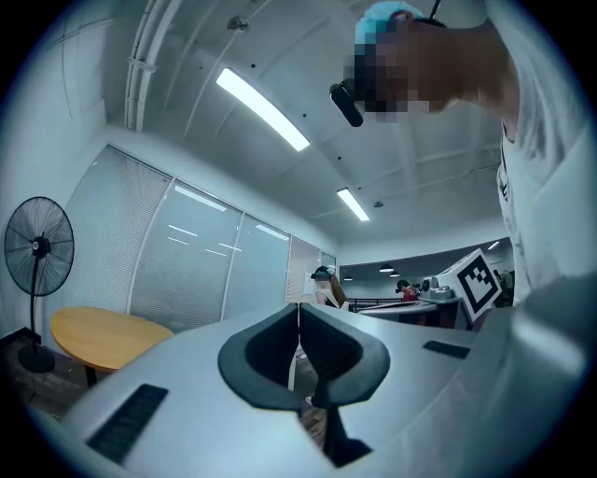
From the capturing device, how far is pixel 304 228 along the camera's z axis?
10.744ft

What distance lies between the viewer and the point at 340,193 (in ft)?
7.391

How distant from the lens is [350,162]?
8.677ft

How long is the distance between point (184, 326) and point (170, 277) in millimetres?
581

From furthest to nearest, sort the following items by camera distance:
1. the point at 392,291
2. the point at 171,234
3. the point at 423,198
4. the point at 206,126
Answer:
the point at 392,291 > the point at 423,198 > the point at 206,126 > the point at 171,234

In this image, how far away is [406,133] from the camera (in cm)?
181.5

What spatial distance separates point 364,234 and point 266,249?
303.8 cm

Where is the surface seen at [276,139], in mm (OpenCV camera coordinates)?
(-393, -1733, 2191)

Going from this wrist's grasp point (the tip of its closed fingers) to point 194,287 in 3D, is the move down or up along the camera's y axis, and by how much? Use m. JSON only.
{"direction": "down", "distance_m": 0.537}

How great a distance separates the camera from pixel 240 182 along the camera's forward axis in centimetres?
213.5

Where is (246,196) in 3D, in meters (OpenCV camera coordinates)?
(-0.860, -0.673, 2.202)

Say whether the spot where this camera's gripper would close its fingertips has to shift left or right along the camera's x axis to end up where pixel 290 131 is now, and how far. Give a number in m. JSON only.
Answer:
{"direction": "left", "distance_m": 0.098}

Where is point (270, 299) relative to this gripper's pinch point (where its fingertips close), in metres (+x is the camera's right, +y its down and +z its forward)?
(-0.463, 0.966, 2.065)

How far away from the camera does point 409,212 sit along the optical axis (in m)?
3.259

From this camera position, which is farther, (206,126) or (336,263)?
(336,263)

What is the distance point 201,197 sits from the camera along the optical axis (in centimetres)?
161.6

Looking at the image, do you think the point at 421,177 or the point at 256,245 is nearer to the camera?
the point at 256,245

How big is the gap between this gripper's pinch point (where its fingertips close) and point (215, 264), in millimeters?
1897

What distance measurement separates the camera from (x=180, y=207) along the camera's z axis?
139.5cm

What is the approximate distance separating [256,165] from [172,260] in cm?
211.9

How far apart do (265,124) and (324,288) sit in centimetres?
260.8

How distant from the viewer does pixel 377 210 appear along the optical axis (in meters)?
3.835

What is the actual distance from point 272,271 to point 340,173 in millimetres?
2392

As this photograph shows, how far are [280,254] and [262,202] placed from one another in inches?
39.34

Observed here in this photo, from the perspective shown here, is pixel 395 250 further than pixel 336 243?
No

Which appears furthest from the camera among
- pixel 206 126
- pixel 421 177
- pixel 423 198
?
pixel 423 198

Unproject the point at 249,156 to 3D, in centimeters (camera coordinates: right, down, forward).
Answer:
(-92.5, -152.0, 235.7)
